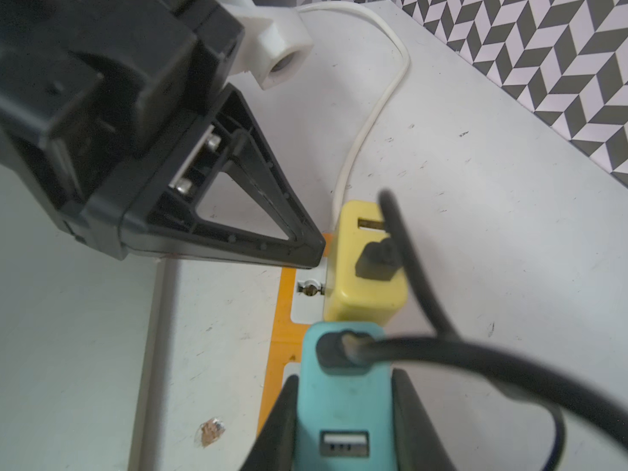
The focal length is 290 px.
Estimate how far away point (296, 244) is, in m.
0.14
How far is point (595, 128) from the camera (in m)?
0.30
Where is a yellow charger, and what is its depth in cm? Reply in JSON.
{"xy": [366, 284], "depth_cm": 9.8}
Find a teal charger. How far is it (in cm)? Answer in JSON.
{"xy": [343, 400], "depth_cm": 7.4}
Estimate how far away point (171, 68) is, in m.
0.08
